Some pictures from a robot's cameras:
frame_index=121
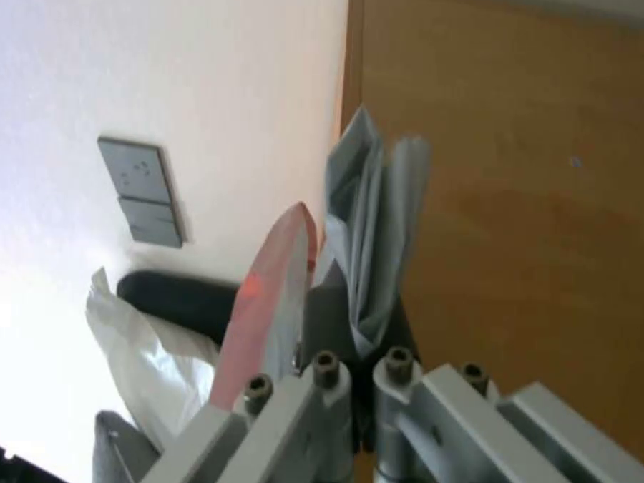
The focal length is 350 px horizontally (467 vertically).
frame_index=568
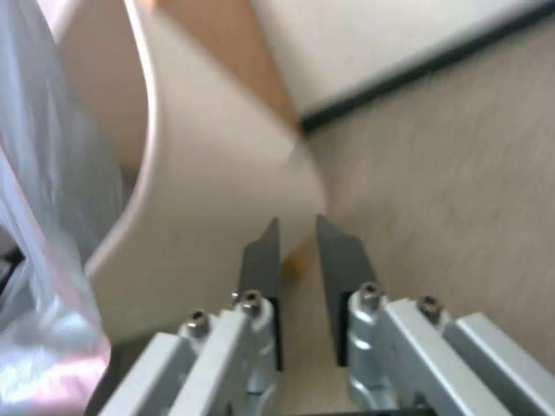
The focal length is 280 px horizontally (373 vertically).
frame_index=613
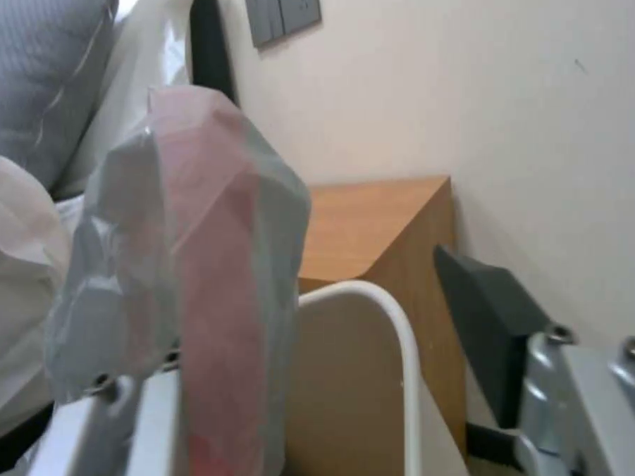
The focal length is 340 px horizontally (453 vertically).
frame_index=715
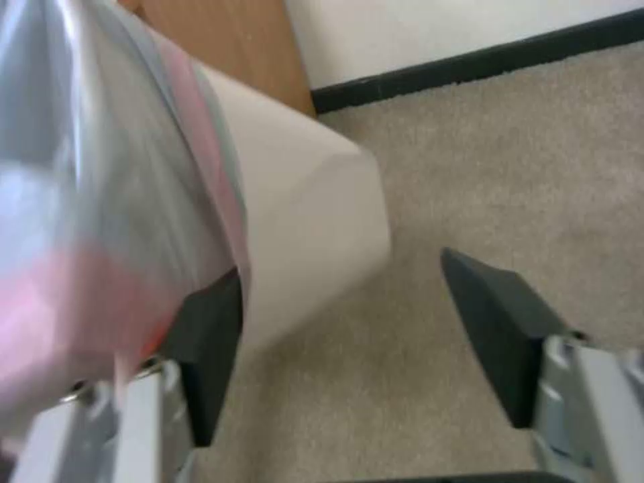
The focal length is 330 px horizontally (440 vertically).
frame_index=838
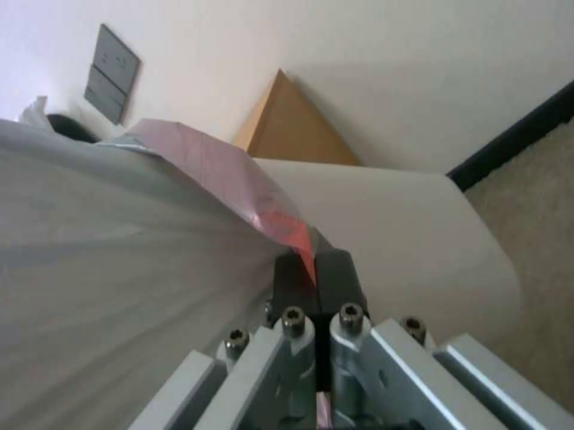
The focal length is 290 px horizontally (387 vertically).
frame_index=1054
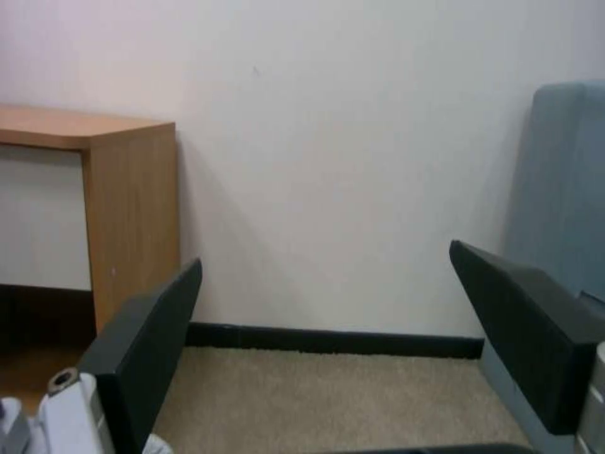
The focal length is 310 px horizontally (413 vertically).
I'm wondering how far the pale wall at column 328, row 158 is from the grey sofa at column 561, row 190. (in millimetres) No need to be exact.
Around 478 millimetres
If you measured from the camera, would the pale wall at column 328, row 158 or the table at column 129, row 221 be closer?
The table
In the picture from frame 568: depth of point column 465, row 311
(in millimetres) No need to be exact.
Around 448 millimetres
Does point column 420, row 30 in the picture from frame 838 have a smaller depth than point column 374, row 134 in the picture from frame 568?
Yes
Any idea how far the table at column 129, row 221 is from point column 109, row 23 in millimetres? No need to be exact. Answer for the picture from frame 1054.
Around 378 millimetres
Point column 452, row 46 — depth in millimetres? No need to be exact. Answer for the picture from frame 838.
Around 517 millimetres
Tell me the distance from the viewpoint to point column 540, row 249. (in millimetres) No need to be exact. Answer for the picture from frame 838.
Around 491 millimetres
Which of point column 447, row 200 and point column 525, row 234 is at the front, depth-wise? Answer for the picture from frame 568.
Point column 525, row 234
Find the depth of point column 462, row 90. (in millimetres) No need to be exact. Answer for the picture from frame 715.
Around 709 millimetres
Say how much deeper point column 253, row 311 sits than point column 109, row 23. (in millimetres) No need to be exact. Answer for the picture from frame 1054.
Around 174 millimetres
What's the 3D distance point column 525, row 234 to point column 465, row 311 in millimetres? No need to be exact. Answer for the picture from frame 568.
Around 138 millimetres
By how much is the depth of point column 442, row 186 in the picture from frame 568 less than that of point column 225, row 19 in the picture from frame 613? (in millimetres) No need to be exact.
214 millimetres
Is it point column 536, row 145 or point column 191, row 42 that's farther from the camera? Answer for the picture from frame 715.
Point column 536, row 145
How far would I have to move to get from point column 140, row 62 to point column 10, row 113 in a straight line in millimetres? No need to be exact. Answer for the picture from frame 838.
Around 449 millimetres
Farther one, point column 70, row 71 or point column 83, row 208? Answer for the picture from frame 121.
Point column 83, row 208
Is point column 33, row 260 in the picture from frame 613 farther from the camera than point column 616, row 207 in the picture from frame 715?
No
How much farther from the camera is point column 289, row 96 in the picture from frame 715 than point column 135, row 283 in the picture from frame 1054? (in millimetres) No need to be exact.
93 millimetres
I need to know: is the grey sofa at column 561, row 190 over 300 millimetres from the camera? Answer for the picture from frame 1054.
Yes
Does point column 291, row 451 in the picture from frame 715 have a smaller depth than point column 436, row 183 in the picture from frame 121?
No
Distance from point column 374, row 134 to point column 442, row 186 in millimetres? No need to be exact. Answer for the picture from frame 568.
Around 194 millimetres
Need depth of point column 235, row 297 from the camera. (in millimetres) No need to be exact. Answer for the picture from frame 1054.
Around 818 millimetres
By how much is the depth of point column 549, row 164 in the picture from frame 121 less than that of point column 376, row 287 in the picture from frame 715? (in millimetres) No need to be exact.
385 millimetres
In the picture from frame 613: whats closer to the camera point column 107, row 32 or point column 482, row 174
Point column 482, row 174
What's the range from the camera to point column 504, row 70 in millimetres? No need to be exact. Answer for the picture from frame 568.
Around 598 millimetres
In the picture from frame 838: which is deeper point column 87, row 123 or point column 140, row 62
Point column 87, row 123
